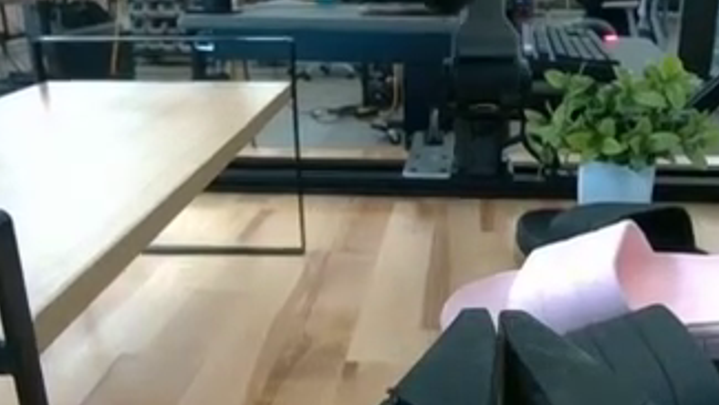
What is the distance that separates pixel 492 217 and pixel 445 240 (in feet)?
0.246

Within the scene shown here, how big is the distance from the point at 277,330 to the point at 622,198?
0.339 meters

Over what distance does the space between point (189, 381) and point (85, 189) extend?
6.37 inches

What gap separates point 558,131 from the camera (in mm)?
664

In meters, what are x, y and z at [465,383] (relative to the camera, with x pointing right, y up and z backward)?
(0.012, -0.020, -0.078)

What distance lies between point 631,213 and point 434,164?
28.9cm

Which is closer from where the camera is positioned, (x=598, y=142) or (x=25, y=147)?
(x=25, y=147)

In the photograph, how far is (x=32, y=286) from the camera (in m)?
0.234

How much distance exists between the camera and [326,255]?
1.995 feet

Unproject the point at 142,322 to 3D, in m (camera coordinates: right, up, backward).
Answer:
(-0.149, -0.084, -0.515)

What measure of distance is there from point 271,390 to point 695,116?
1.497 ft

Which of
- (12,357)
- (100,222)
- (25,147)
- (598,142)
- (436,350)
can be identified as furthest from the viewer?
(598,142)

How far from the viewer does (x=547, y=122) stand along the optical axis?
694 millimetres

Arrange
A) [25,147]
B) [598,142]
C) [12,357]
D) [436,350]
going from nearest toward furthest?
[436,350] → [12,357] → [25,147] → [598,142]

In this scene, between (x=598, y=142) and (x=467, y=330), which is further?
(x=598, y=142)

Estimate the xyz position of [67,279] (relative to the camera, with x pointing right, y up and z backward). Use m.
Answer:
(-0.091, -0.025, -0.236)

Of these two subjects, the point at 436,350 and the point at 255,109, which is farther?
the point at 255,109

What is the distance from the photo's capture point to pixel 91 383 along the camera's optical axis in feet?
1.459

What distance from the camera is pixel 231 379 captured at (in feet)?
1.456

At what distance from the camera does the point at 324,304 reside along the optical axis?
53.0cm

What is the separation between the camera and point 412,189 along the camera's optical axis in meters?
0.758

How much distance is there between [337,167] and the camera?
2.607ft

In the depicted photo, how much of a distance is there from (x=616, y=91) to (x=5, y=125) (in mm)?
480
